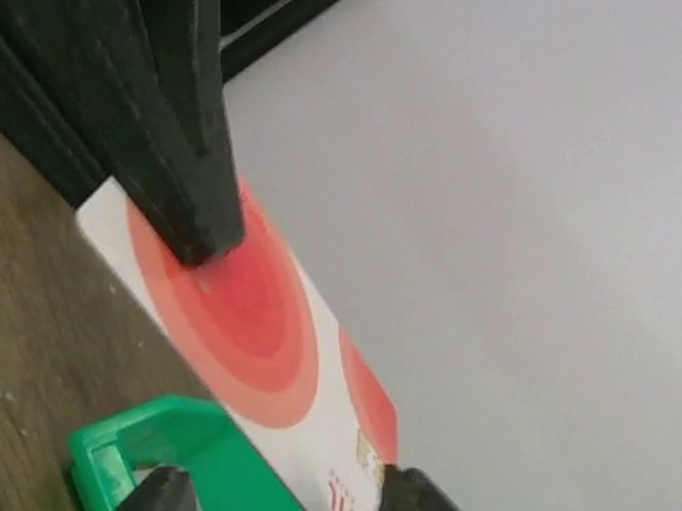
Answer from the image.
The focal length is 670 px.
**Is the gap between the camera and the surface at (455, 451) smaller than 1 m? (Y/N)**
Y

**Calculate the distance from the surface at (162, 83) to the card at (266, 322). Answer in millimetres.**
Somewhere around 44 mm.

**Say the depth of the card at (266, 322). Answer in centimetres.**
Its depth is about 12 cm.

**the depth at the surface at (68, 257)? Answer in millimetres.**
Estimated at 591 mm.

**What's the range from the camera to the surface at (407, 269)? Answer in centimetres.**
The surface at (407, 269) sits about 74 cm away.

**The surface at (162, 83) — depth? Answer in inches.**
Close to 4 in.

